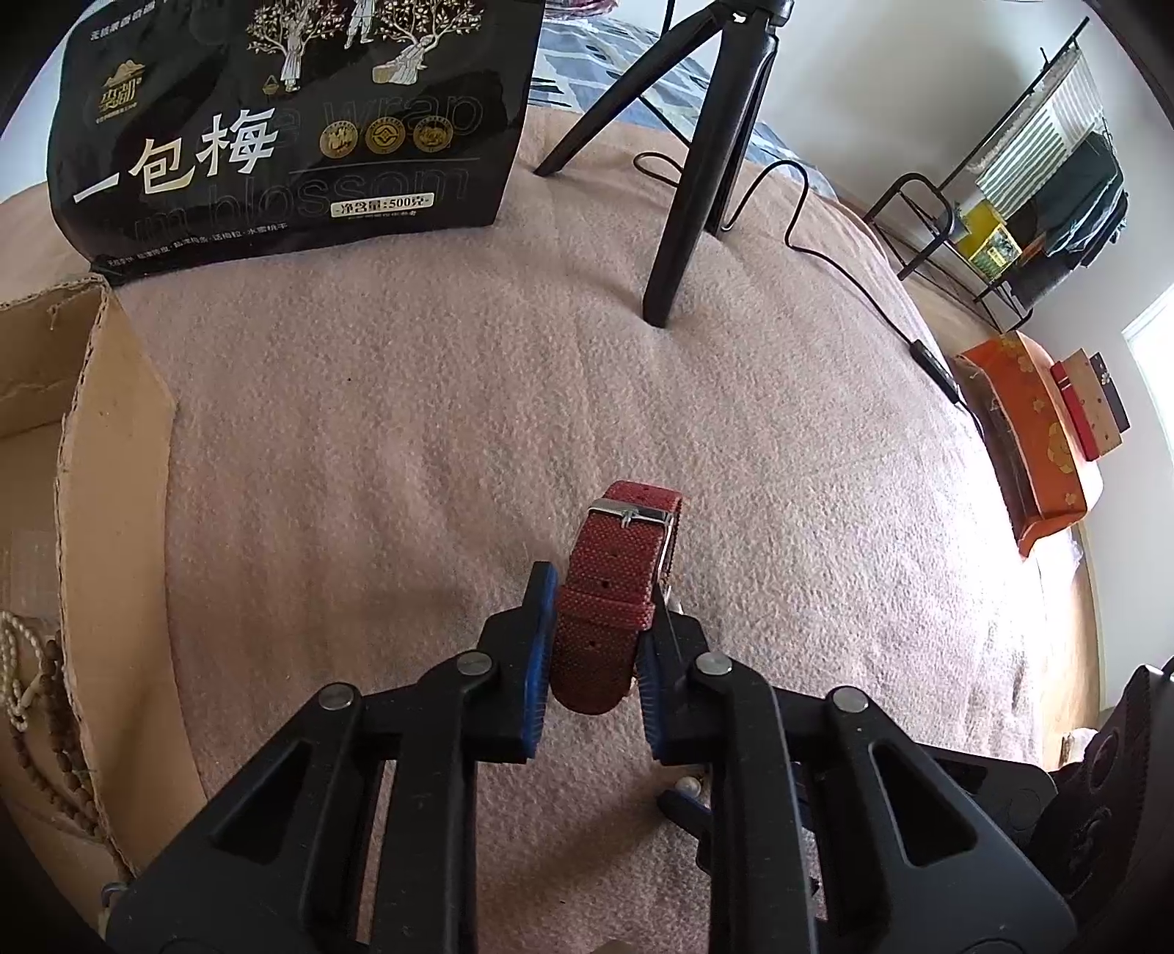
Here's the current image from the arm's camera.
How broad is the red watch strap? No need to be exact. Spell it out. Two centimetres
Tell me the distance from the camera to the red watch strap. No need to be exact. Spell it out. Ten centimetres
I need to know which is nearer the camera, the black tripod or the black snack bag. The black snack bag
